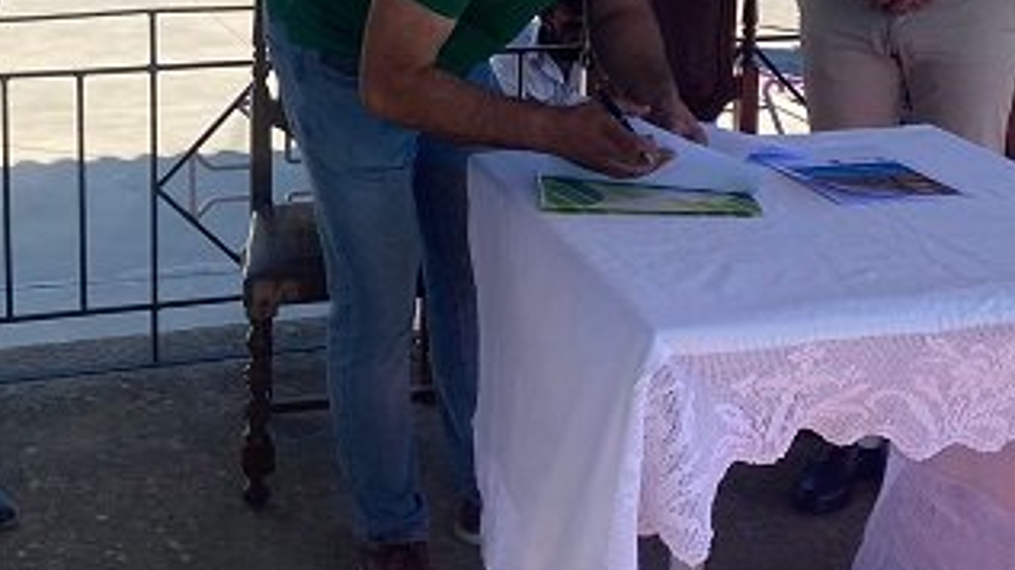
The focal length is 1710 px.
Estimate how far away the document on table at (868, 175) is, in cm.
234.8
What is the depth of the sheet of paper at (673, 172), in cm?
227.6
